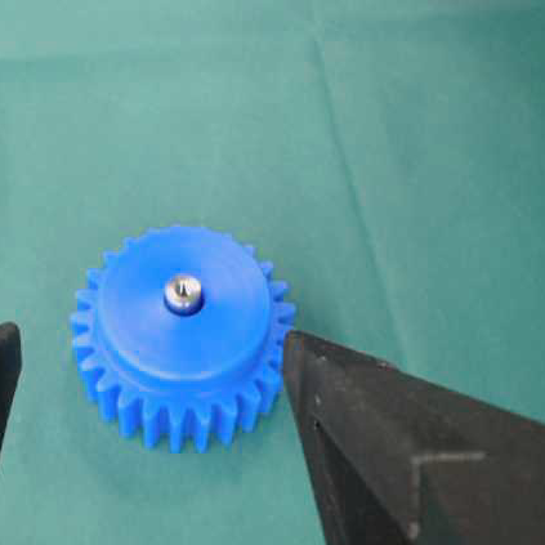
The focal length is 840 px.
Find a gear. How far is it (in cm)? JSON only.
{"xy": [179, 354], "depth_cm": 27.0}
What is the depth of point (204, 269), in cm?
28.4
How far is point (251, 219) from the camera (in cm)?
34.6
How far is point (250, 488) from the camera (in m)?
0.294
